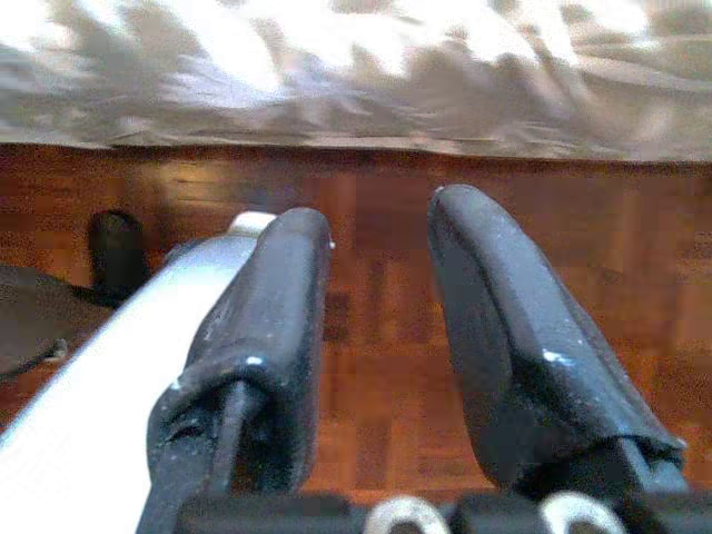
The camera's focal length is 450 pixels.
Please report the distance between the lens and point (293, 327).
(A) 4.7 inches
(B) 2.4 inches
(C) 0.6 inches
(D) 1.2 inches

(B) 2.4 inches

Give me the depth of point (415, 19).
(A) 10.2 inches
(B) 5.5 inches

(A) 10.2 inches

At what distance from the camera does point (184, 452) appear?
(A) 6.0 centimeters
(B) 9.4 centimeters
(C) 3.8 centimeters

(A) 6.0 centimeters

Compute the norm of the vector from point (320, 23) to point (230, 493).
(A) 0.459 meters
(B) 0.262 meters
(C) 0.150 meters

(B) 0.262 meters

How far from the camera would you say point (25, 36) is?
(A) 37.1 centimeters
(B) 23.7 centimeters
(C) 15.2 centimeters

(B) 23.7 centimeters

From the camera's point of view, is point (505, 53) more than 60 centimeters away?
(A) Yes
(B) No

(B) No

